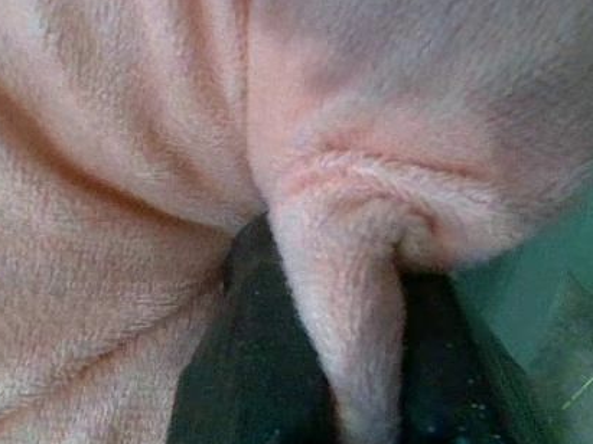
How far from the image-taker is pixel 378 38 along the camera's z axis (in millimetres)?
65

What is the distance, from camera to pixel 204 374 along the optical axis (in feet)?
0.207

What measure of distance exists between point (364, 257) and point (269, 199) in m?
0.020

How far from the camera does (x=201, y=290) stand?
92mm

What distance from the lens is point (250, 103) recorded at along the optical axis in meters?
0.079

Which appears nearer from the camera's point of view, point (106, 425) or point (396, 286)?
point (396, 286)

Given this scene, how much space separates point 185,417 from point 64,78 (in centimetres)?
4.7

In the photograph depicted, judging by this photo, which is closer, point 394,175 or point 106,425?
point 394,175

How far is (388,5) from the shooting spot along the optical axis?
0.208ft

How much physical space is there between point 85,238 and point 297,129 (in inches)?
1.38

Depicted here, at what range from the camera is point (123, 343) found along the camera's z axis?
0.295ft

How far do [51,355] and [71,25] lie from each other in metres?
0.048

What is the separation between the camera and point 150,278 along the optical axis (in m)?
0.089

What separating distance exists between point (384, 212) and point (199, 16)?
0.118ft

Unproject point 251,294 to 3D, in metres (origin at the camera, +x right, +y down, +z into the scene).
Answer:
(-0.005, 0.008, 0.067)

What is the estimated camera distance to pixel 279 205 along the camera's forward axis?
0.237 ft

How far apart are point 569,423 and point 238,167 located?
0.368m

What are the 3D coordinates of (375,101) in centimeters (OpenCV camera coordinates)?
(0.9, -1.4, 6.6)

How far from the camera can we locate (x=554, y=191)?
2.56 inches

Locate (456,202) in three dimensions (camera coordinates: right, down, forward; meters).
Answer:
(0.017, -0.002, 0.064)
